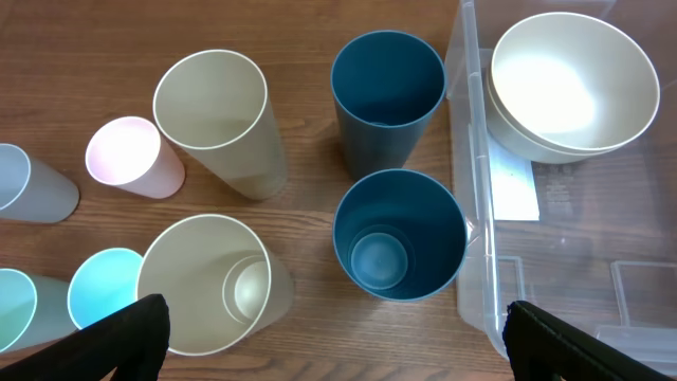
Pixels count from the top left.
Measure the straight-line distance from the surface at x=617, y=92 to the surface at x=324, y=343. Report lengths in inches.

about 16.8 inches

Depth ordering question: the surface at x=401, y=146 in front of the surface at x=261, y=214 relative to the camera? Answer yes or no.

yes

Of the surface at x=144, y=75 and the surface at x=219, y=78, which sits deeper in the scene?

the surface at x=144, y=75

